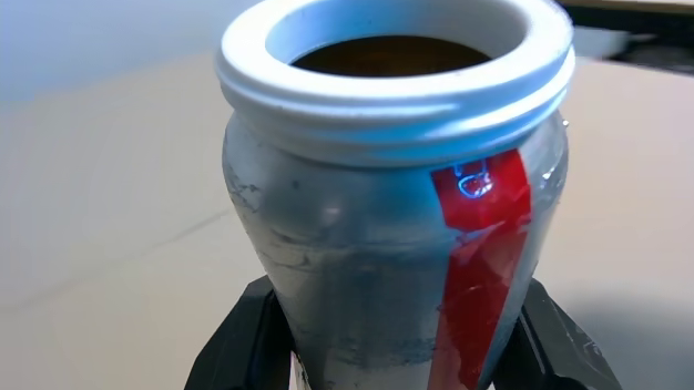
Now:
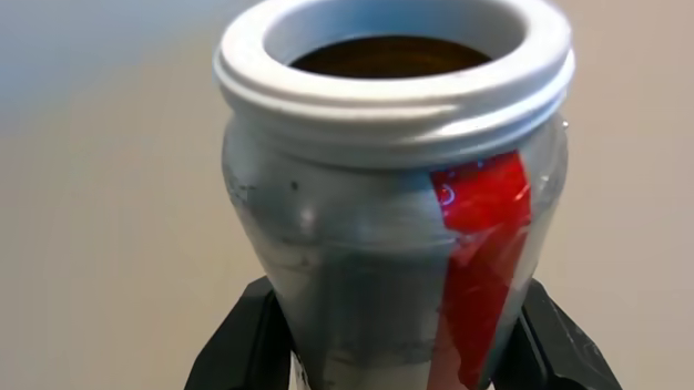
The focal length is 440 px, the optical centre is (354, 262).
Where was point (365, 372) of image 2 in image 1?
on the gripper
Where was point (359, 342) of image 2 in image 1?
on the gripper
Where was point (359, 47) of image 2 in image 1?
moved
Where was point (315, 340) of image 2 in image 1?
on the gripper
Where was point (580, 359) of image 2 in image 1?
on the gripper
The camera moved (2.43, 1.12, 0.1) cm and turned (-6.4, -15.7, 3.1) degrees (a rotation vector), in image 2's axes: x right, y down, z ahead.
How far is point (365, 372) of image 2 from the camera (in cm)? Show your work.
Same point in image 1: it moves with the camera, so can't triangulate
Estimated depth ≈ 8.1 cm
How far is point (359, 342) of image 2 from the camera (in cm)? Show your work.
Same point in image 1: it moves with the camera, so can't triangulate
Estimated depth ≈ 7.4 cm
